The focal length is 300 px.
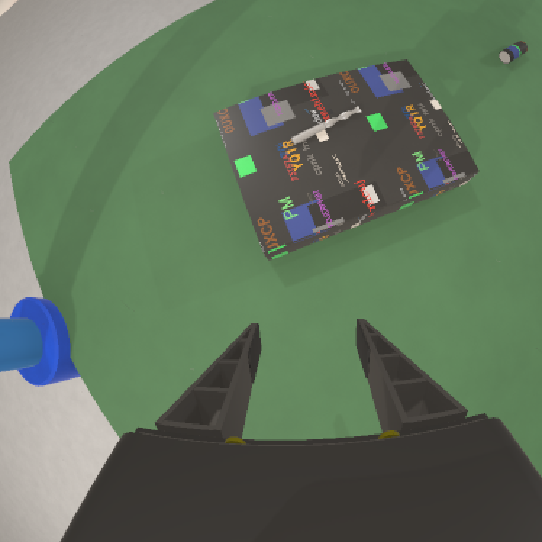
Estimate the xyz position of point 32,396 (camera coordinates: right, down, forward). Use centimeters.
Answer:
(-105.8, 55.6, 96.9)

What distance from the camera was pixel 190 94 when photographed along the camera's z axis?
0.26m

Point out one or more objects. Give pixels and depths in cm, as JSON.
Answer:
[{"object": "book", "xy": [342, 155], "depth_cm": 20.7}, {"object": "battery", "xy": [513, 52], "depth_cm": 21.4}]

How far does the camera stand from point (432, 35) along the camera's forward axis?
24.5cm

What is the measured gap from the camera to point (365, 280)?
0.23 metres

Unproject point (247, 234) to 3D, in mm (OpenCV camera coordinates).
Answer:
(-19, -29, 239)

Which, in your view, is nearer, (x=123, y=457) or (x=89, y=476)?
(x=123, y=457)

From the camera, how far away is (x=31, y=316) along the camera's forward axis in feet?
0.77

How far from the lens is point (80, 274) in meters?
0.25

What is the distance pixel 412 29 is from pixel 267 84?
19.9 centimetres

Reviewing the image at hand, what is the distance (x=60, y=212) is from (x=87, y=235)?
0.06 m

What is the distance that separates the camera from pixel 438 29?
24.5 centimetres

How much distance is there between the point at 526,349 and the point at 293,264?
231mm

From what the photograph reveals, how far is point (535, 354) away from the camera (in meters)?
0.20

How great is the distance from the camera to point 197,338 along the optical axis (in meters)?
0.23

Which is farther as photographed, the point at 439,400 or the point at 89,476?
the point at 89,476

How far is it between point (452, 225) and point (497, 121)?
5.72 inches
